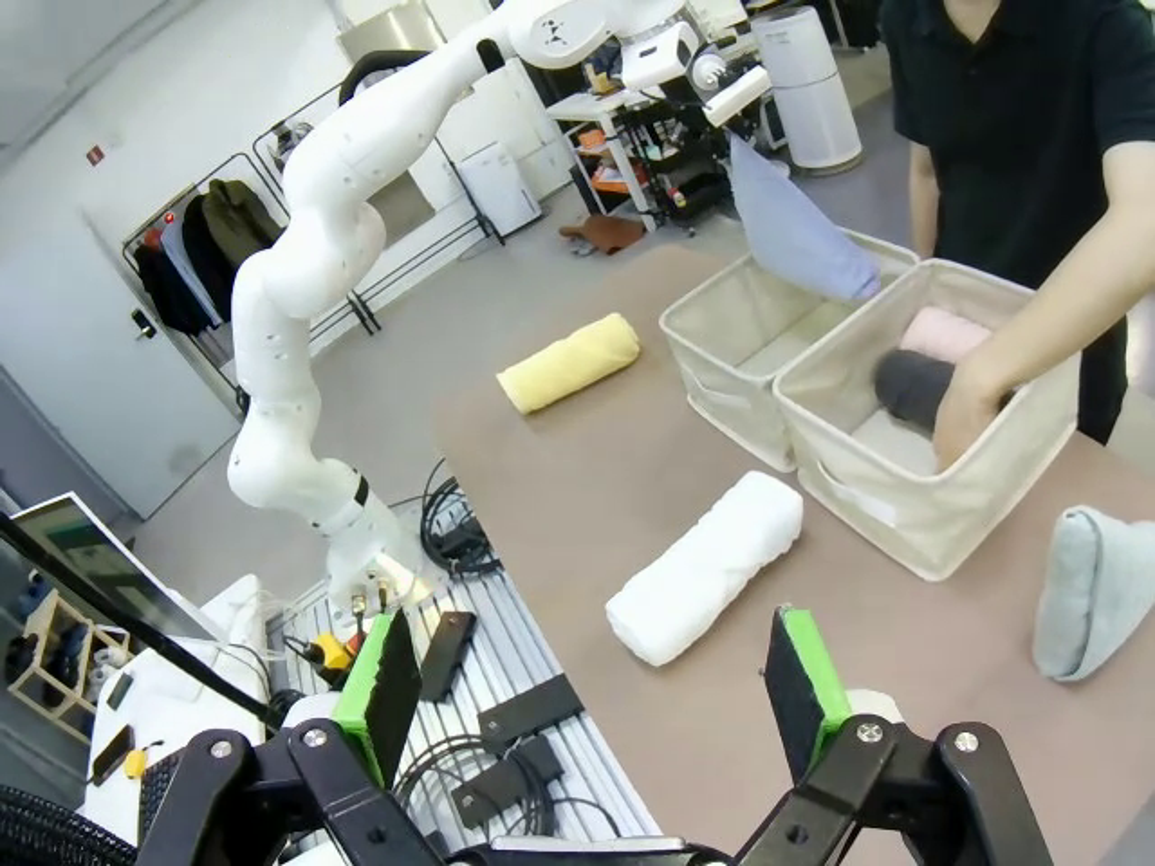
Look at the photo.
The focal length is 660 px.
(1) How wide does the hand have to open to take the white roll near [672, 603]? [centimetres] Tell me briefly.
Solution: Just about 7.6 cm.
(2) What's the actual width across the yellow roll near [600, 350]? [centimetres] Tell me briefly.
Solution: Maybe 7.7 cm.
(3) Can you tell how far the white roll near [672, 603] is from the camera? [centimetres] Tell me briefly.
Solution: 59.4 cm.
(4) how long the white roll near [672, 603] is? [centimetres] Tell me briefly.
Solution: Looks like 21.7 cm.
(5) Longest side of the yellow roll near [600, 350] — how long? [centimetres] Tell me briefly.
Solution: That's around 21.1 cm.
